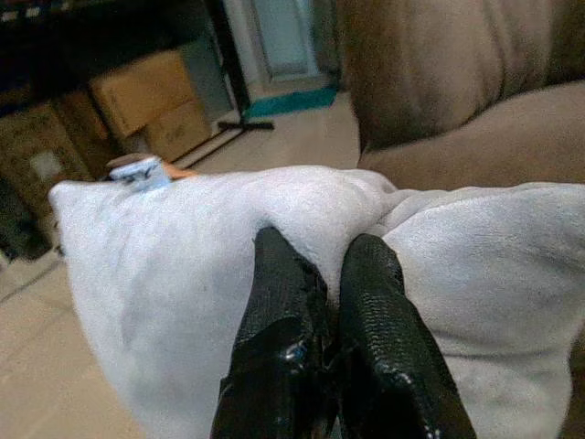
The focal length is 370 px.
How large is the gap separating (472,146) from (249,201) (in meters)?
0.377

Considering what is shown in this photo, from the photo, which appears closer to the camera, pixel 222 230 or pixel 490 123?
pixel 222 230

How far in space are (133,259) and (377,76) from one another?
15.11 inches

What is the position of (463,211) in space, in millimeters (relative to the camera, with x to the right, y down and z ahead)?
(42, -1, 91)

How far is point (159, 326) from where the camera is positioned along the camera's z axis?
13.6 cm

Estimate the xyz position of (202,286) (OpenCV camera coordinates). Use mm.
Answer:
(-28, 22, 116)

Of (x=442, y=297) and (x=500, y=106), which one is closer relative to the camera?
(x=442, y=297)

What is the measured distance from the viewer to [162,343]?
141 millimetres

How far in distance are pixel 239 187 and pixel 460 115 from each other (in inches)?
18.24

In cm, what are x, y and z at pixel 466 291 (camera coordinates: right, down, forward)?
(4.2, 1.8, 8.9)

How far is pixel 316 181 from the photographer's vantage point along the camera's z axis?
0.091 meters

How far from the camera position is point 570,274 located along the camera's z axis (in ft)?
0.269

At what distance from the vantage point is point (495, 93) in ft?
1.748

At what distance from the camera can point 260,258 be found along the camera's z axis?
0.251 ft

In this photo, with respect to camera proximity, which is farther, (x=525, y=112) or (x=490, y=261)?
(x=525, y=112)

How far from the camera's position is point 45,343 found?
0.858 meters

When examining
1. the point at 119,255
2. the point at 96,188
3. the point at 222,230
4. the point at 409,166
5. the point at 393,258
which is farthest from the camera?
the point at 409,166

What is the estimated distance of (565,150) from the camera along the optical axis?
1.135 ft

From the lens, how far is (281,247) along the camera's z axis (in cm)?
7.8

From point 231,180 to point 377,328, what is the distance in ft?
0.234

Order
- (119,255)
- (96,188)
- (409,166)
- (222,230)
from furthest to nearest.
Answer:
(409,166), (96,188), (119,255), (222,230)

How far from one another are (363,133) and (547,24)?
29.1cm

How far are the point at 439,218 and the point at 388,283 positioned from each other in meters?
0.035
